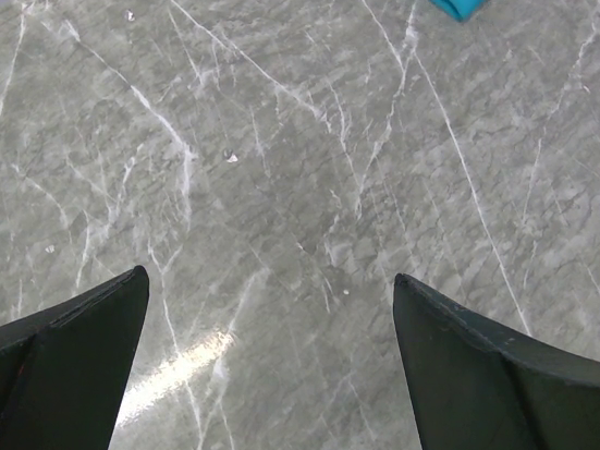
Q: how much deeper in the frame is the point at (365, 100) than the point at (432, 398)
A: Approximately 31.2 cm.
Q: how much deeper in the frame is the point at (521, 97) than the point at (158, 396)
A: Approximately 10.7 cm.
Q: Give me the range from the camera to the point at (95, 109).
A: Approximately 40.2 cm.
